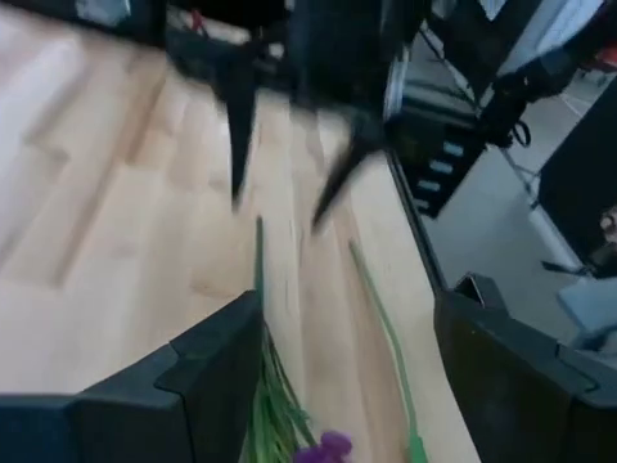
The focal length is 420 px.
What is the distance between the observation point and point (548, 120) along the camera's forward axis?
3.70 m

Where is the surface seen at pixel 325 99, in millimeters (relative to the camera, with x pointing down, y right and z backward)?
(-86, 11, -272)

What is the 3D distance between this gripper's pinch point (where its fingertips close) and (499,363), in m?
0.04

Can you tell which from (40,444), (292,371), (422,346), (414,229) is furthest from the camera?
(414,229)

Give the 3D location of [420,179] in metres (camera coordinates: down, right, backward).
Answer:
(-0.097, 0.209, -0.772)

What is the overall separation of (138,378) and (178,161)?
401 mm

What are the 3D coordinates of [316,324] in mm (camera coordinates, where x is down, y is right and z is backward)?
(76, 7, -340)

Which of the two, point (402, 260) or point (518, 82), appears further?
point (518, 82)

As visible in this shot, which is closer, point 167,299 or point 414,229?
point 167,299

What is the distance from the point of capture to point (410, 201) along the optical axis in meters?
0.52

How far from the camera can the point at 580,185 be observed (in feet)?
7.58

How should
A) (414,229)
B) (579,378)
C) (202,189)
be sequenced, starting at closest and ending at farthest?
(579,378) → (202,189) → (414,229)

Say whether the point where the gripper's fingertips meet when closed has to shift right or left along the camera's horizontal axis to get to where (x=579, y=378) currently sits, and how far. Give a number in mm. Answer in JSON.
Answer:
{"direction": "right", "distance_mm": 29}

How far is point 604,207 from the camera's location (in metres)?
2.10

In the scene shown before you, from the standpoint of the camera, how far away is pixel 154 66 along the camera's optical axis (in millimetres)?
565

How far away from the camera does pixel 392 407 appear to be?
30.7 cm

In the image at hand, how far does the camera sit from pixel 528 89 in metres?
0.67

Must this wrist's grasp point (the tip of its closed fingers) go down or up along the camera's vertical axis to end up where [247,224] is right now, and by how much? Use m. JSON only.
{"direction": "up", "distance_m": 0.027}

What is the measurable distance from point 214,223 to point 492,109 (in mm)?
575

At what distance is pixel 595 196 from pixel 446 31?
2766 mm

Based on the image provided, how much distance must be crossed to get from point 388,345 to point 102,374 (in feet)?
0.71

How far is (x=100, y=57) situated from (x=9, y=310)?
39.1 centimetres

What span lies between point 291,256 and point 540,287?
2.02 meters

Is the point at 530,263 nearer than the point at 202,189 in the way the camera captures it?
No

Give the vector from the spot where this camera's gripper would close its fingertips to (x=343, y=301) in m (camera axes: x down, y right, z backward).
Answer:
(0.042, 0.020, -0.258)

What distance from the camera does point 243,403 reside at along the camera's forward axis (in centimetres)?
8.7

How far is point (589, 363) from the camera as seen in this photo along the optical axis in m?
0.07
